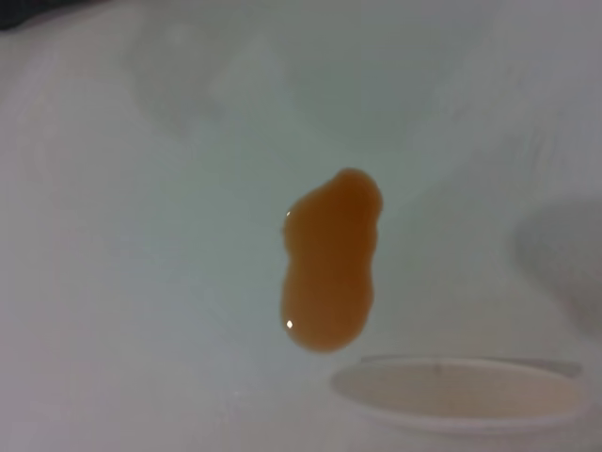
### From this vantage point, how far off is the surface at (219,60)?
25 cm

### Length of the straight line joining the surface at (18,24) and the surface at (160,174)?
10 cm

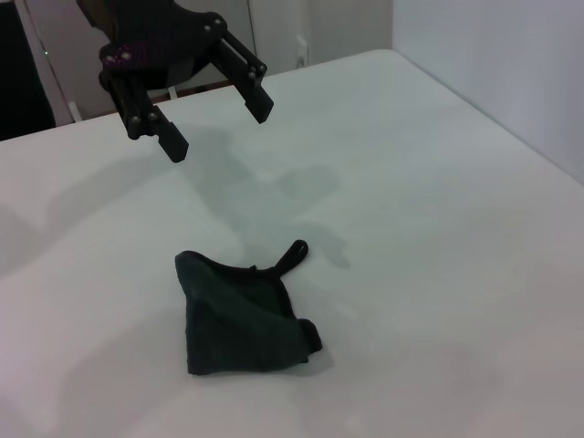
### From this vantage point, how far off is the surface at (442,23)?
68 cm

### Length of the straight line joining the surface at (178,387) and the surface at (442,23)?
53 cm

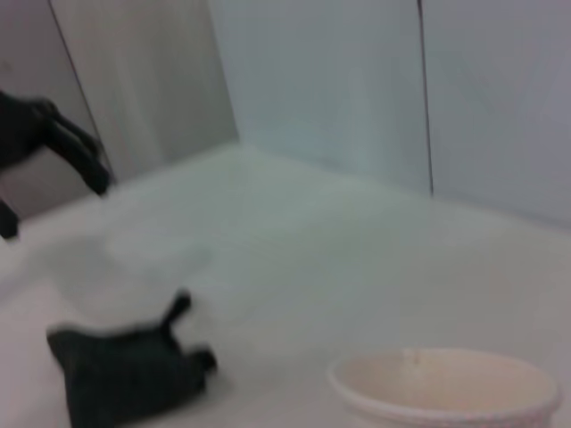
### From this vantage point, how far off is the surface at (108,356)?
37 cm

### Length of the straight line joining the surface at (349,289) and the surface at (136,156)?
115 cm

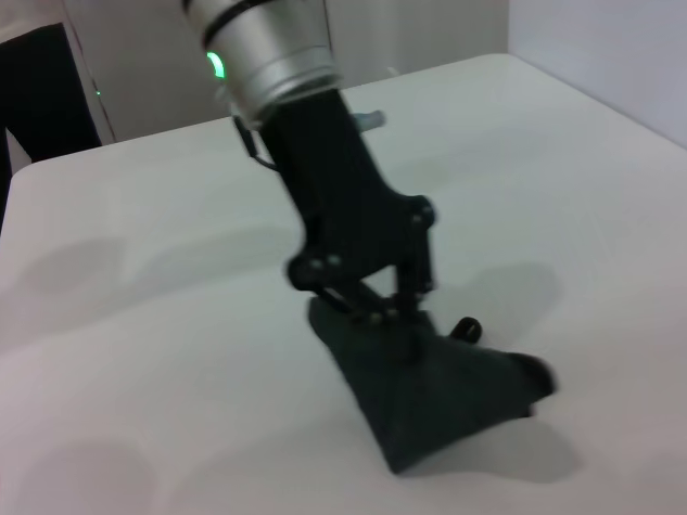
### From this vantage point, how far off is the surface at (573,121)?
65 cm

### Length of the straight line joining the surface at (114,36) and the surface at (573,121)?
163 cm

